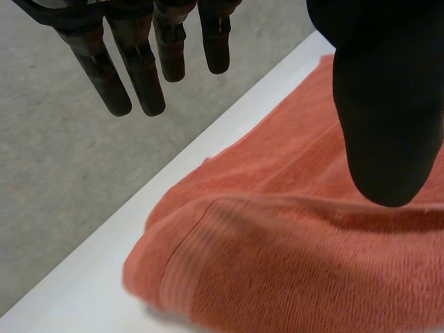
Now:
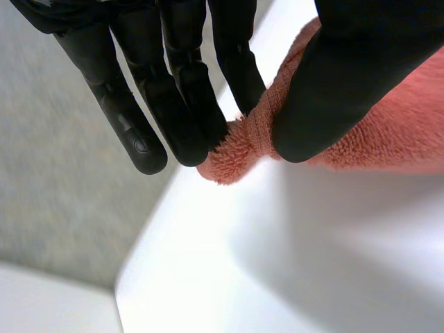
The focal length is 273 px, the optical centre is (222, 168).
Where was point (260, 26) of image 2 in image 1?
[217, 118]
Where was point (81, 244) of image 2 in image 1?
out of view
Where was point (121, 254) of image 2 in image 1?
out of view
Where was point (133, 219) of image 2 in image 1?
[18, 277]
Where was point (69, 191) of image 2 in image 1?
out of view
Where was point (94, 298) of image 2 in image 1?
out of view
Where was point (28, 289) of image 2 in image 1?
out of view
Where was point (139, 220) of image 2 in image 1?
[25, 280]
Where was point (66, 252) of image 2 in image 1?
out of view
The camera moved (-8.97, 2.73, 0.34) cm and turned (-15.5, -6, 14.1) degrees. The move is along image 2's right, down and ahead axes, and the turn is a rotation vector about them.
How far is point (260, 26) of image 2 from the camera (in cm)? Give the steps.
Match in image 1: (217, 118)
Lens distortion: small
Without the rotation = (217, 118) rotated by (15.5, 6, -14.1) degrees = (224, 36)
Parallax in x = 224 - 260 = -36 px
Pixels from centre = 224 - 222 = 2 px
Depth = (focal length * move right - pixels from centre * move ahead) / parallax = (273 * (-8.97) - 2 * 0.34) / (-36) = (-2448.81 - 0.68) / (-36) = -2449.49 / (-36) = 68.0 cm
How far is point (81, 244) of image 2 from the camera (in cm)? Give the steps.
Match in image 1: out of view, so can't triangulate
Depth ≈ 52.3 cm
